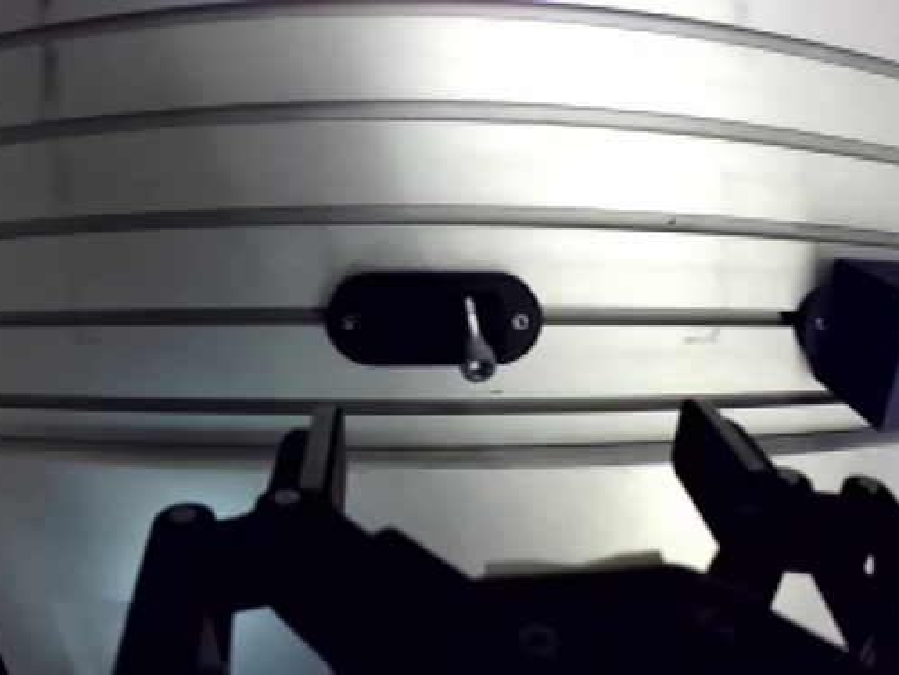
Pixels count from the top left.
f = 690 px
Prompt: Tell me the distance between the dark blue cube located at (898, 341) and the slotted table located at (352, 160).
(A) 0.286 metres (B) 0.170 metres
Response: (A)

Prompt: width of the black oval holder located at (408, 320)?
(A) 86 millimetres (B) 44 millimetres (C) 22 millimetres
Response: (B)

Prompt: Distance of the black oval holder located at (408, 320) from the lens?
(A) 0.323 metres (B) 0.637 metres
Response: (A)

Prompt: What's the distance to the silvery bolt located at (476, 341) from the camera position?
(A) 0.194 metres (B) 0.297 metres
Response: (B)

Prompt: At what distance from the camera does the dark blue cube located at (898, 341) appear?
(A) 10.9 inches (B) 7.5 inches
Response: (A)

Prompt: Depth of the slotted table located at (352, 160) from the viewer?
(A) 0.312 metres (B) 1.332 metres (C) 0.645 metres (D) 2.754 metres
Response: (A)

